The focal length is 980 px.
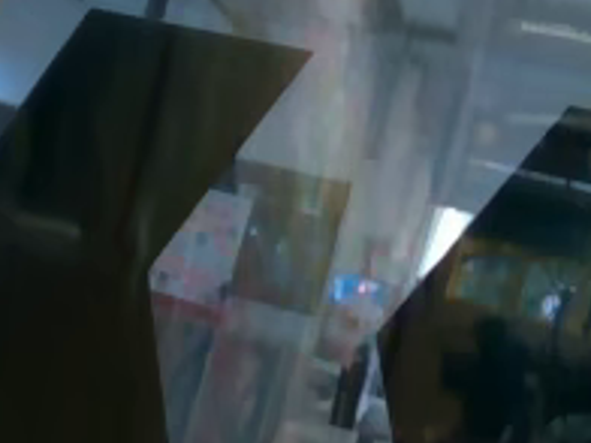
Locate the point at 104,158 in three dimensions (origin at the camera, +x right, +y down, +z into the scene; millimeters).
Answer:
(-171, -55, 861)

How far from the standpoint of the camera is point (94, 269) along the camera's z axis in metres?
0.854

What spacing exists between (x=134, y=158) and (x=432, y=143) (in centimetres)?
25.4

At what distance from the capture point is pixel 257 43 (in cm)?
84.5

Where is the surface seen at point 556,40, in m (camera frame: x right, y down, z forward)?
(0.198, -0.138, 0.802)

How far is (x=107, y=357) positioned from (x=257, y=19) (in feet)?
1.039

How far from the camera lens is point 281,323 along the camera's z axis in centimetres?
82.0

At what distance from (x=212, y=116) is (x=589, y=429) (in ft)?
1.301

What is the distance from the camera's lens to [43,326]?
2.813 ft

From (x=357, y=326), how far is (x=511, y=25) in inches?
10.48

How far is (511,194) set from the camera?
0.798 metres

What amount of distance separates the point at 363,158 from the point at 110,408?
1.001 ft

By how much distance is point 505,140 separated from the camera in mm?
803

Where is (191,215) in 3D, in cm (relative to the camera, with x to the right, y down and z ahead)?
(-9.2, -0.4, 84.2)

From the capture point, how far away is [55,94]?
2.869 ft

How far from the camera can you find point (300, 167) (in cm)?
82.9

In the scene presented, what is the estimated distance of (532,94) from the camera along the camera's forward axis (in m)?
0.802

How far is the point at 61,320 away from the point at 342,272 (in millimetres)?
253
